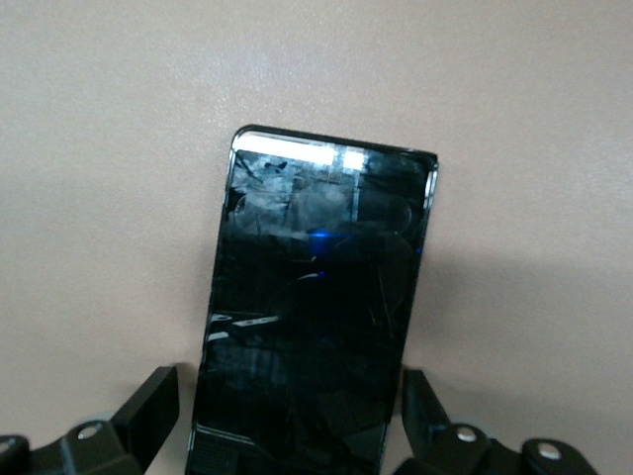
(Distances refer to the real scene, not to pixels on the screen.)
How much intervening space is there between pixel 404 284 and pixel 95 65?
140mm

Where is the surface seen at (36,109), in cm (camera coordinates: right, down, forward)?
(-10.8, -4.9, 14.4)

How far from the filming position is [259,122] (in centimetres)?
14.1

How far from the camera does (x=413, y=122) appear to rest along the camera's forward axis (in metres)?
0.139

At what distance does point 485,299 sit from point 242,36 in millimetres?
133

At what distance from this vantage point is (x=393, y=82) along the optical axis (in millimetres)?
138

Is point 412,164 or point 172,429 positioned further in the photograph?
point 172,429

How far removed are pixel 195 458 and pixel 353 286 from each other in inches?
3.50

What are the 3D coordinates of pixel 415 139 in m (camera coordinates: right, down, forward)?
(0.035, -0.037, 0.140)

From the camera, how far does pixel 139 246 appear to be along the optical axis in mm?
147

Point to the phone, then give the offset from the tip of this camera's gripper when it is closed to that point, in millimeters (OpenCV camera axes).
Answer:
[316, 296], offset (10, -39, -28)

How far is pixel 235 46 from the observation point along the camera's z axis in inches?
5.48

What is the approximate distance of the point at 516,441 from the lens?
0.148m

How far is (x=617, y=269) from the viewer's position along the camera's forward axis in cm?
14.1

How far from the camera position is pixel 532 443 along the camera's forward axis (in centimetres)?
10.0

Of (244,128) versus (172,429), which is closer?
(244,128)

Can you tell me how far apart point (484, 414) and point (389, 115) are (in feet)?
0.393
